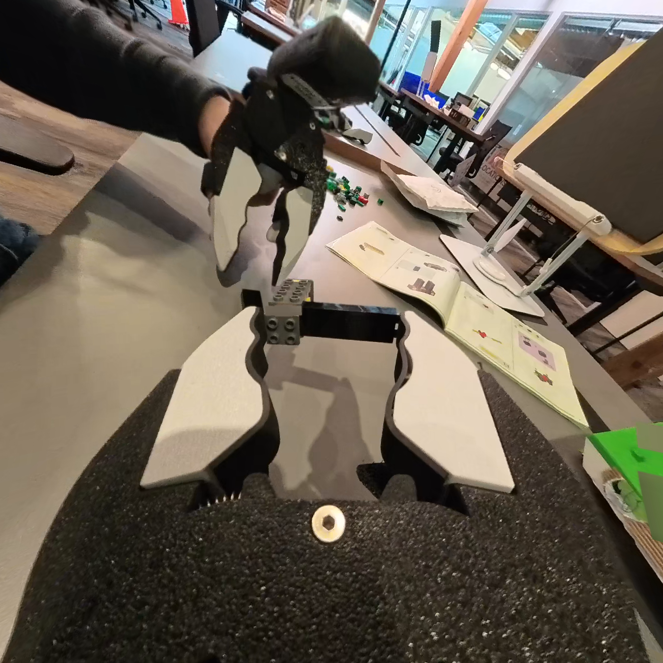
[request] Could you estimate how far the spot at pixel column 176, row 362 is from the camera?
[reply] 18.7 centimetres
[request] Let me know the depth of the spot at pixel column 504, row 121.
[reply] 476.8 centimetres
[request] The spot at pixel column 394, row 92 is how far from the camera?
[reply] 362.1 centimetres
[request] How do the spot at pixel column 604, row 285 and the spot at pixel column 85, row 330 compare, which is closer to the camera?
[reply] the spot at pixel column 85, row 330
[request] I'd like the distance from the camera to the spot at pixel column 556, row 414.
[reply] 33.2 centimetres
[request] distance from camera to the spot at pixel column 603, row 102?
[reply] 44.5 centimetres
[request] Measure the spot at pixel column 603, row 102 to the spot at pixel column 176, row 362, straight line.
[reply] 71.2 centimetres
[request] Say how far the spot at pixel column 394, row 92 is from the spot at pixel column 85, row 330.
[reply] 474.8 centimetres
